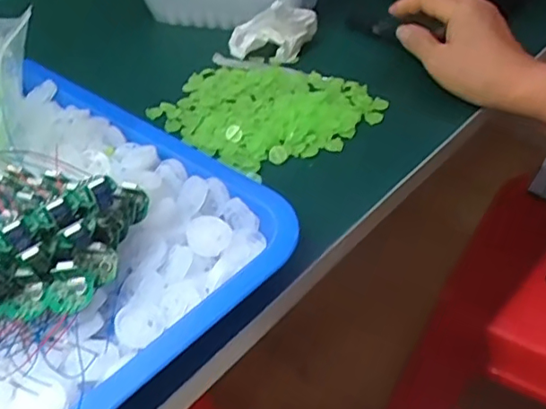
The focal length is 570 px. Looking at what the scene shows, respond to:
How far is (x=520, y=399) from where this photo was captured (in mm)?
625

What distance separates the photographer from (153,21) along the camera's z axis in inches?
24.55

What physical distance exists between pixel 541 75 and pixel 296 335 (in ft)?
2.728

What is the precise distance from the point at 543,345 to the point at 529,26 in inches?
14.48

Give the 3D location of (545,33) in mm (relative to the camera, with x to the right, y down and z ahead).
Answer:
(326, -204, 692)

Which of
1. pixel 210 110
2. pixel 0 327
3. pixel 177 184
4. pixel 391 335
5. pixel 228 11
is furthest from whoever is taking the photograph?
pixel 391 335

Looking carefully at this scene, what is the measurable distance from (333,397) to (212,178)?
3.013ft

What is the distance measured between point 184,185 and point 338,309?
822mm

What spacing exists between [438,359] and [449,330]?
4.8 centimetres

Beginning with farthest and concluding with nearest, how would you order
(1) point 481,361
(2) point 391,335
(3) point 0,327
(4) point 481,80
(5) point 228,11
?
(2) point 391,335
(1) point 481,361
(5) point 228,11
(4) point 481,80
(3) point 0,327

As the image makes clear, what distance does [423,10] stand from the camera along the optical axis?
461 mm

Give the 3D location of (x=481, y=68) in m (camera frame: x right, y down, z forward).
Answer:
(0.152, -0.099, 0.421)

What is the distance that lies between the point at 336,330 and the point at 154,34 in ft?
2.407

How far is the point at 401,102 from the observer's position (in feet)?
1.713

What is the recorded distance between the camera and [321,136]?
1.448 feet

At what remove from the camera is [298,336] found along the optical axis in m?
1.149

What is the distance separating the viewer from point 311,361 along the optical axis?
45.63 inches

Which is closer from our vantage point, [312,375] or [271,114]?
[271,114]

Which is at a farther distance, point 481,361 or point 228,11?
point 481,361

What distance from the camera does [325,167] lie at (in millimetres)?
430

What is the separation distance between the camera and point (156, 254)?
0.342 metres

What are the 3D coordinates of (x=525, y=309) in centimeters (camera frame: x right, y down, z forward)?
(27.7, 11.5, 62.6)
